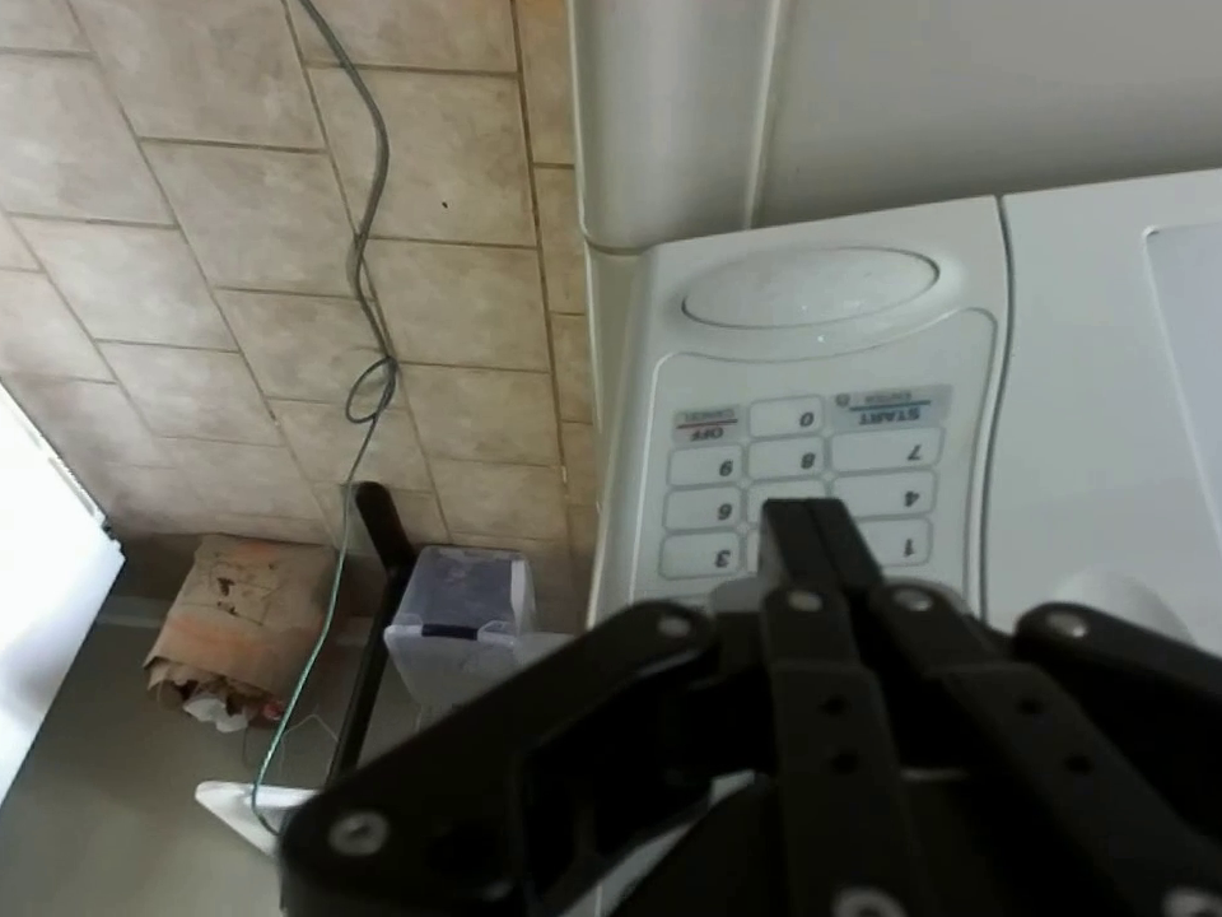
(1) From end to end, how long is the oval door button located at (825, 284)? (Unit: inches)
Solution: 2.5 in.
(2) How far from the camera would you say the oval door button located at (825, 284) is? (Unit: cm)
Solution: 23.9 cm.
